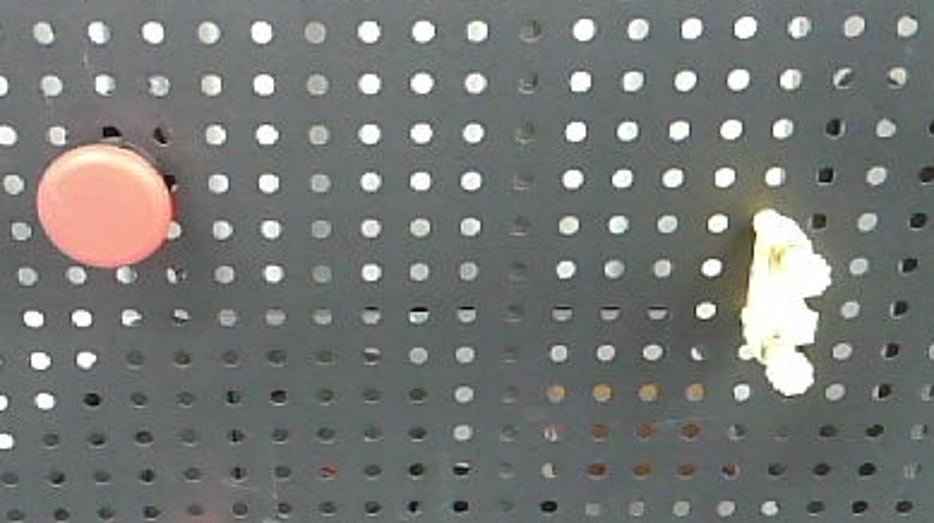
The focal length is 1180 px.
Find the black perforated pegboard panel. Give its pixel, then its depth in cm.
(469, 77), 35.3 cm
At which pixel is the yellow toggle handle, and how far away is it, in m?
(793, 269), 0.344 m
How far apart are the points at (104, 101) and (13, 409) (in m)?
0.116
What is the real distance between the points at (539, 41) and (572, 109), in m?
0.023
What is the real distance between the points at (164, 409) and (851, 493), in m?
0.246
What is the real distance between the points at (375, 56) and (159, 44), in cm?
6.4
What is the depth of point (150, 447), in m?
0.410
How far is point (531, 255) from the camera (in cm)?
38.1
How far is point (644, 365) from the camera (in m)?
0.398
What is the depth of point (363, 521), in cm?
42.8
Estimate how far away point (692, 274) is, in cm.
38.4
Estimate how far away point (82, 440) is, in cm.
40.7
